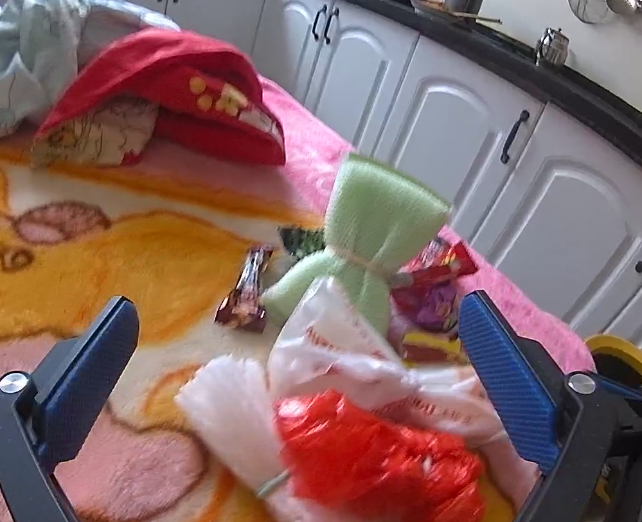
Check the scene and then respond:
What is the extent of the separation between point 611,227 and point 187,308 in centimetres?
77.5

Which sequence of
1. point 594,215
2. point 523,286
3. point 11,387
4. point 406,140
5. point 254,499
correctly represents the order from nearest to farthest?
point 11,387 → point 254,499 → point 594,215 → point 523,286 → point 406,140

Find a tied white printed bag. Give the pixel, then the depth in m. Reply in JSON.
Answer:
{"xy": [344, 350], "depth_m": 0.211}

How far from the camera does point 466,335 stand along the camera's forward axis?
11.6cm

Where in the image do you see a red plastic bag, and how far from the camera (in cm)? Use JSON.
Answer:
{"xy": [378, 459], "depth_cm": 16.1}

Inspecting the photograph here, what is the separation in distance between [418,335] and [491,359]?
0.172m

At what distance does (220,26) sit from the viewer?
4.445 feet

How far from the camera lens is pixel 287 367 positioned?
0.190 metres

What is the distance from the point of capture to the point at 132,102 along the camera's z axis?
0.344 meters

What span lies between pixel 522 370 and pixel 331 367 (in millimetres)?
117

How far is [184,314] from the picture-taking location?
0.821 feet

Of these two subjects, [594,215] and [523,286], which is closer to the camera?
[594,215]

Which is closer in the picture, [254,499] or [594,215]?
[254,499]

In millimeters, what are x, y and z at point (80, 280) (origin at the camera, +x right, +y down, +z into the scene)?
(-162, 19, 234)

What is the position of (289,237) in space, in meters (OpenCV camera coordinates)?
(-0.025, -0.019, 0.320)

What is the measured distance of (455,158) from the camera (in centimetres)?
90.9

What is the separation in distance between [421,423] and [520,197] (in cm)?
73.7

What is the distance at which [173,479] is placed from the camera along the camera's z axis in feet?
0.565

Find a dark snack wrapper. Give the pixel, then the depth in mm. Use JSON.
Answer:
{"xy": [249, 292], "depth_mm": 267}

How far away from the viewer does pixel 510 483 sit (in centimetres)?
22.1
